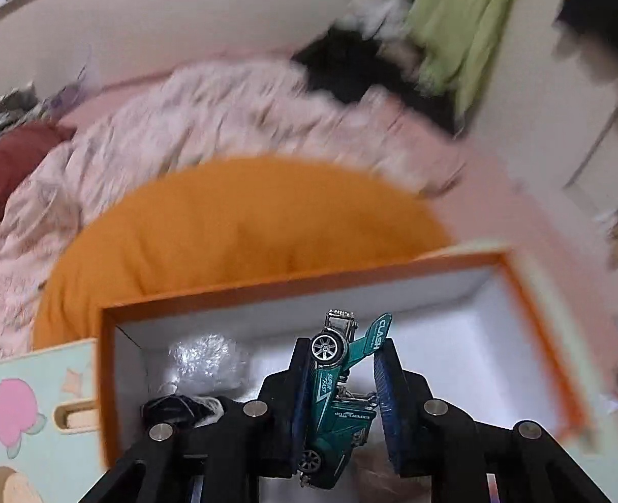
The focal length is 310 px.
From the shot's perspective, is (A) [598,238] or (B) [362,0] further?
(B) [362,0]

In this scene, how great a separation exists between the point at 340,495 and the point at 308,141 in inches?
22.41

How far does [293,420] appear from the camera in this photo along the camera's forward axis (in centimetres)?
7.3

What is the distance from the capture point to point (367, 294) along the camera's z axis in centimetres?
17.4

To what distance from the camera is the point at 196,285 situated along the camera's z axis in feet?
0.619

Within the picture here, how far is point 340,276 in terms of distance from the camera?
0.154 m

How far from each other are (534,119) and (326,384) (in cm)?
101.9

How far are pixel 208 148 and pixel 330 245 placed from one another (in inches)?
14.81

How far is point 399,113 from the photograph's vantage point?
2.370 ft

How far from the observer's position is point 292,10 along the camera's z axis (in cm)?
93.2

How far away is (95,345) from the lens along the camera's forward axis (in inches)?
4.33

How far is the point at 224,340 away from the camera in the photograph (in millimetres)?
163

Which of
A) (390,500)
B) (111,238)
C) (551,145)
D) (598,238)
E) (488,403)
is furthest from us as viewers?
(551,145)

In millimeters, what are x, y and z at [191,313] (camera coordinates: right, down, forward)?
(-57, 29, 143)

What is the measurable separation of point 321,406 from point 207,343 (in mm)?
85

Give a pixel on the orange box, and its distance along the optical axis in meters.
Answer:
(529, 317), 0.157 meters

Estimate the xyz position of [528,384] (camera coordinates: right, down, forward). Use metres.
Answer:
(0.141, 0.085, 0.152)

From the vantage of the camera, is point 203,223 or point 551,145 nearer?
point 203,223
